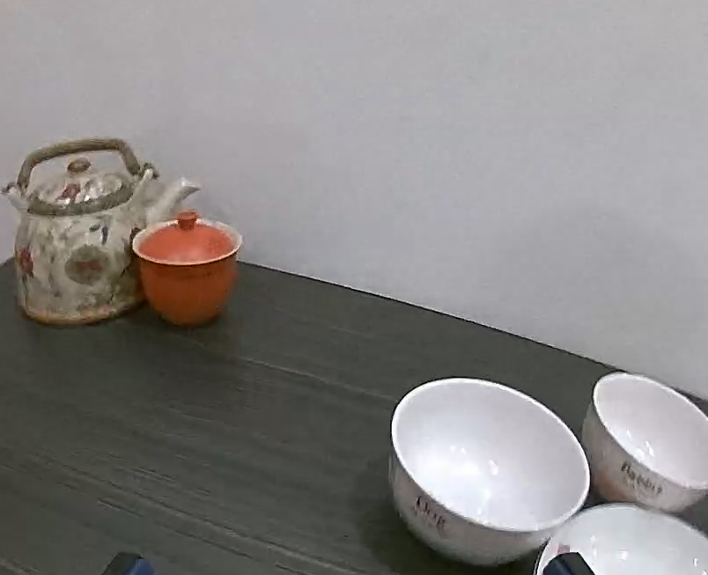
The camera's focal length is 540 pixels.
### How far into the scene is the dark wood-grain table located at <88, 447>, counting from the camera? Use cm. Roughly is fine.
30 centimeters.

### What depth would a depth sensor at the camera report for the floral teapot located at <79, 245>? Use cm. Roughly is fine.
40 centimeters.

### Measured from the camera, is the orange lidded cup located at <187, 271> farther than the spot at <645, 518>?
Yes.

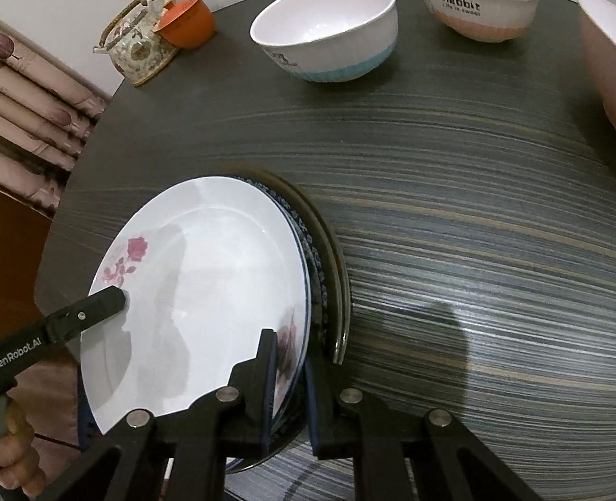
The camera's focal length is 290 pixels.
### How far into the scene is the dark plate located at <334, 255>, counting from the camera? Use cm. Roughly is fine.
14 centimeters.

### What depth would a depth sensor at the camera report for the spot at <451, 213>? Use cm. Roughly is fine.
15 centimeters.

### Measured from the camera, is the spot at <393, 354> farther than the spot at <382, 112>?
No.

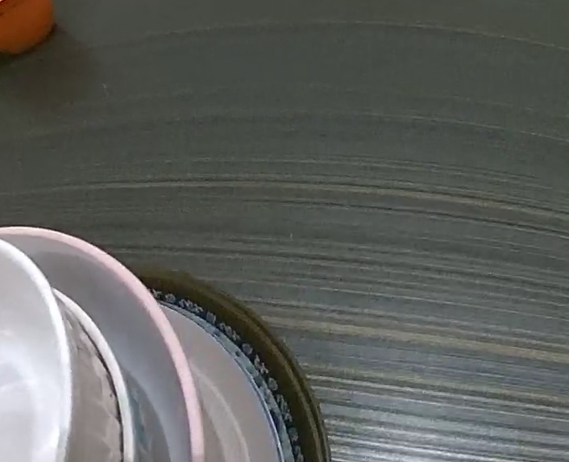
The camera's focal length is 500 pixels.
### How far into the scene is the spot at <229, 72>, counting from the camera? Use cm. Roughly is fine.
31 centimeters.

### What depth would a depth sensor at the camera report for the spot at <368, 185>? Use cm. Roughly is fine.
25 centimeters.

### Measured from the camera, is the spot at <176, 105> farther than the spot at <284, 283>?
Yes.

